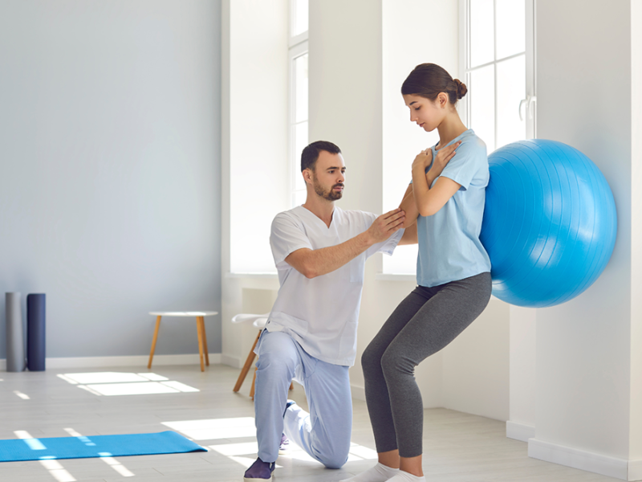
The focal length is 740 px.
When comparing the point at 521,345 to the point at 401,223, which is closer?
the point at 401,223

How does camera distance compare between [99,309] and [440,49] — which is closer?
[440,49]

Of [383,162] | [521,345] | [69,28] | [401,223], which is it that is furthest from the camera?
[69,28]

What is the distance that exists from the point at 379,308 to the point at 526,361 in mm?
1193

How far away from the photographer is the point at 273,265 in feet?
21.3

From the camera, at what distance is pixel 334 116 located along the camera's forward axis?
4.83 metres

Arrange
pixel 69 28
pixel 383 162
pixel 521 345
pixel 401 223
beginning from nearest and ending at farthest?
pixel 401 223
pixel 521 345
pixel 383 162
pixel 69 28

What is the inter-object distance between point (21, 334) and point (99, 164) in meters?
1.53

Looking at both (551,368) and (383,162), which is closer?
(551,368)

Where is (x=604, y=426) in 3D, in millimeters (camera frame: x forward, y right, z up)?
(2576, 985, -642)

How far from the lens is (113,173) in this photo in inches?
245

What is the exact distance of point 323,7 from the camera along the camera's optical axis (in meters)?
4.99

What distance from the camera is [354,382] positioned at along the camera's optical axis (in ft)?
14.7

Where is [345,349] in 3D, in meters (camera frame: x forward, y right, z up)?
(2.71, 0.09, -0.40)

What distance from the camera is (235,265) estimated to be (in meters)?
6.45

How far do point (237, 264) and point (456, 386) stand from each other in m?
2.88

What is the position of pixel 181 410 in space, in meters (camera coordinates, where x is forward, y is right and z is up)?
(3.97, -0.75, -0.92)

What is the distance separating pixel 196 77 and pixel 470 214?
4.79m

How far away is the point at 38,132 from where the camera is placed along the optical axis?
600cm

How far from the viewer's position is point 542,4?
114 inches

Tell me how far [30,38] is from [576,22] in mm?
4754

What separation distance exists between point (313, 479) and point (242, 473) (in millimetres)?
256

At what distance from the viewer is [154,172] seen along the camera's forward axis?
6377mm
